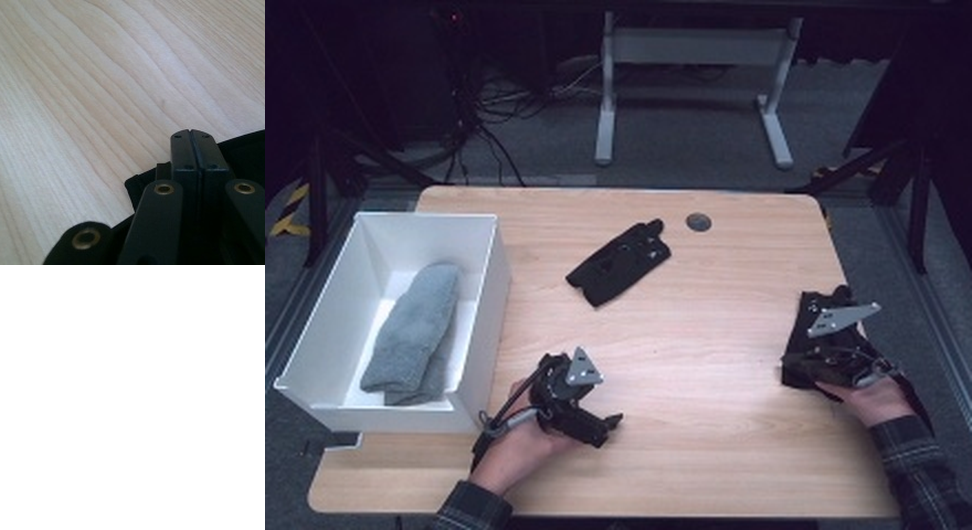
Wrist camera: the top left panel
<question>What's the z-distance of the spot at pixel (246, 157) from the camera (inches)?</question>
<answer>3.6</answer>
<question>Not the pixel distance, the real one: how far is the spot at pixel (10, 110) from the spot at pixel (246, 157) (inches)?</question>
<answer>4.9</answer>
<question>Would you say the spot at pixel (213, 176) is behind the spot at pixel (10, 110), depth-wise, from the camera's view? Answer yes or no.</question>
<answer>no</answer>
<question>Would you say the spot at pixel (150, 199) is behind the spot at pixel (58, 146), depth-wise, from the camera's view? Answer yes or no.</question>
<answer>no</answer>
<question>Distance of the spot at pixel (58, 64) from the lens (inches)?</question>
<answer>5.7</answer>
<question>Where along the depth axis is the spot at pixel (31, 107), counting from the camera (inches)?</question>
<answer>5.5</answer>
